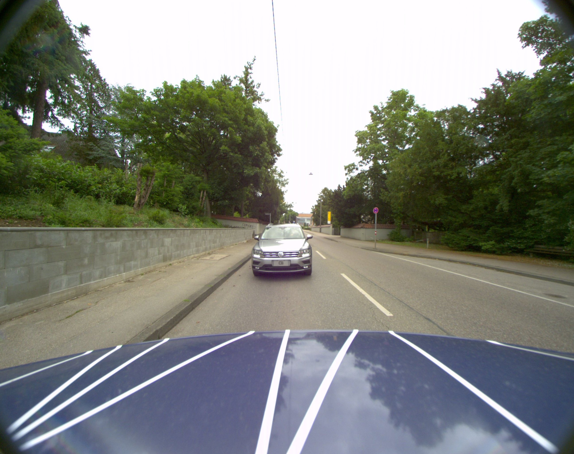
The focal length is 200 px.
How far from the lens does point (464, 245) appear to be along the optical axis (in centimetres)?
1305

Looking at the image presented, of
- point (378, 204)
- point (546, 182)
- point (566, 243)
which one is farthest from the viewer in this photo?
point (378, 204)

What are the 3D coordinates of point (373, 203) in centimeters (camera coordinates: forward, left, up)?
(2573, -1092, 326)

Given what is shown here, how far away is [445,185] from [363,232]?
10217mm

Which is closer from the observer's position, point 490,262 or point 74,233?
point 74,233

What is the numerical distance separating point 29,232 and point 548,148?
18532 millimetres

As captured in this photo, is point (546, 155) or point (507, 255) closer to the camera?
point (546, 155)

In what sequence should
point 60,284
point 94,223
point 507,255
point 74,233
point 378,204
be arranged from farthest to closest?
point 378,204 → point 507,255 → point 94,223 → point 74,233 → point 60,284

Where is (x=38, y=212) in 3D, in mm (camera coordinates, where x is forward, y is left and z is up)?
(4871, 6021, 391)

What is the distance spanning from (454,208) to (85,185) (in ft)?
65.9

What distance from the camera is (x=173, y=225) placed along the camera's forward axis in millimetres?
9866

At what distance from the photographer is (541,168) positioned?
29.4ft

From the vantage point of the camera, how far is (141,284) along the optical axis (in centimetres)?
509

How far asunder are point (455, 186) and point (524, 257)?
17.0 feet

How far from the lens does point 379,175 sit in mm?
22508

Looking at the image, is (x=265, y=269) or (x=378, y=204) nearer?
(x=265, y=269)

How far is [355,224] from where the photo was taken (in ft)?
86.8

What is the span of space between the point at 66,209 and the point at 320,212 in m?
58.0

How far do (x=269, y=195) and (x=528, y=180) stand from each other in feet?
75.1

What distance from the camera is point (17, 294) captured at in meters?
2.90

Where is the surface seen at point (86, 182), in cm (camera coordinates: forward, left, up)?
(746, 745, 171)

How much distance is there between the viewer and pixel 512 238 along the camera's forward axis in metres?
12.3

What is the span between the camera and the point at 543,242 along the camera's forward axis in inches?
406
